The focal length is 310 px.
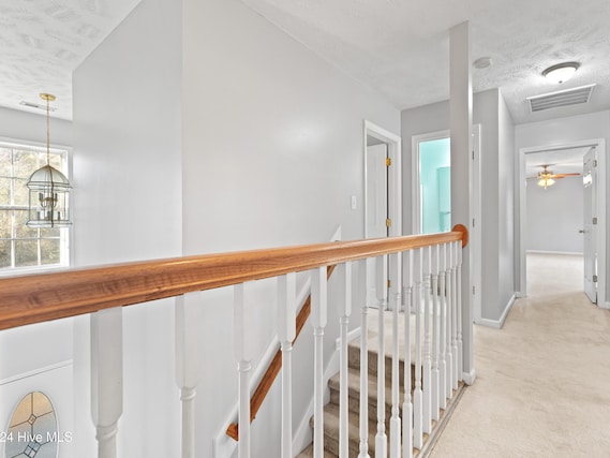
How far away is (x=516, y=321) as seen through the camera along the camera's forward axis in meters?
3.38

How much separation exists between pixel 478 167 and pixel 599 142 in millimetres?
1955

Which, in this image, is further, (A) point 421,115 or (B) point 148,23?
(A) point 421,115

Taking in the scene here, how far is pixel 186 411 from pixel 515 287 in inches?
197

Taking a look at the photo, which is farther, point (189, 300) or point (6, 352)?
point (6, 352)

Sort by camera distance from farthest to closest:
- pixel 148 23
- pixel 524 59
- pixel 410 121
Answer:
pixel 410 121 > pixel 524 59 > pixel 148 23

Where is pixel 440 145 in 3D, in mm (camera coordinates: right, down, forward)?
(2170, -1339, 4901)

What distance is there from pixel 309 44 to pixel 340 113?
25.6 inches

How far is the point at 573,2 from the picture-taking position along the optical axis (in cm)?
194

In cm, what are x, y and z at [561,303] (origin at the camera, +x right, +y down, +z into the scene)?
(344, 99, 404)

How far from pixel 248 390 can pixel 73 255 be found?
3.26 metres

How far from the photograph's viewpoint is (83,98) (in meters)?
2.78

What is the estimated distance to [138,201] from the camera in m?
2.07

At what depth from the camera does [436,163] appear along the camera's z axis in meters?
4.93

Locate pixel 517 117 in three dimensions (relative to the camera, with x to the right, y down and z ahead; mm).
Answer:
(2865, -1503, 4082)

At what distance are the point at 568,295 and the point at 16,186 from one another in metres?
7.52

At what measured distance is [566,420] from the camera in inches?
66.7

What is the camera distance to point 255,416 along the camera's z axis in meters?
2.02

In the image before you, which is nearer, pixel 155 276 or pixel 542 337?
pixel 155 276

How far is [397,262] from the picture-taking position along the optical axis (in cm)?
127

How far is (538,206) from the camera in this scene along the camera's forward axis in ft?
31.5

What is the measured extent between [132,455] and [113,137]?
2116 millimetres

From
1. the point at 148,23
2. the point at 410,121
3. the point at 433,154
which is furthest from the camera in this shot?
the point at 433,154
